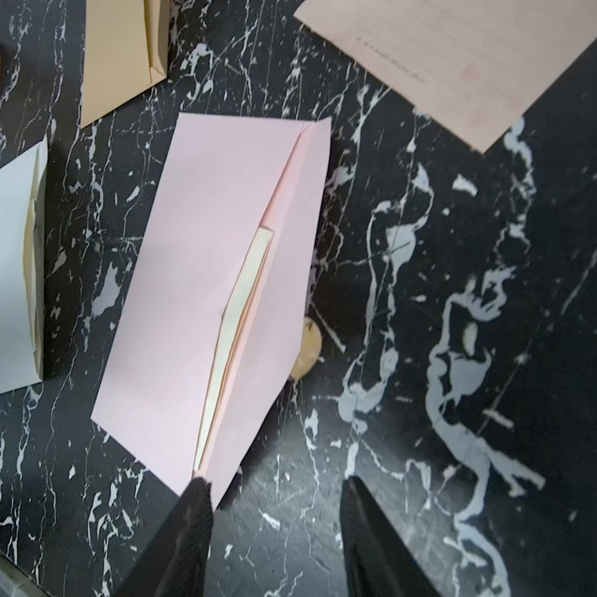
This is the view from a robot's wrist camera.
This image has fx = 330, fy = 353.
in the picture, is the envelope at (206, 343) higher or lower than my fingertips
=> Higher.
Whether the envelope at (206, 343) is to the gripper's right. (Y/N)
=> N.
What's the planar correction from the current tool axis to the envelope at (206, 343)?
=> Left 1.8 inches / down 1.0 inches.
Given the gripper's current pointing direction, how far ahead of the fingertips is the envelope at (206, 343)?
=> 4.5 inches.
